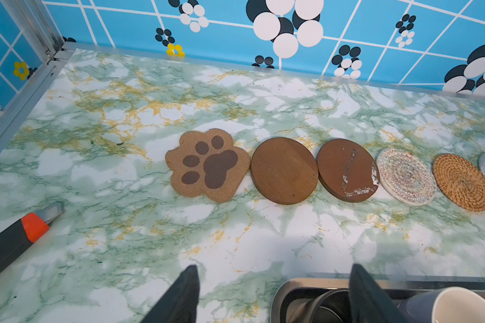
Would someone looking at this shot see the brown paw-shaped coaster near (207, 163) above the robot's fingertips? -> yes
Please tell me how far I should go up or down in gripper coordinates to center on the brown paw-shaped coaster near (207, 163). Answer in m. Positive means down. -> 0.106
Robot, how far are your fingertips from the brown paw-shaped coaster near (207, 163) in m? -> 0.291
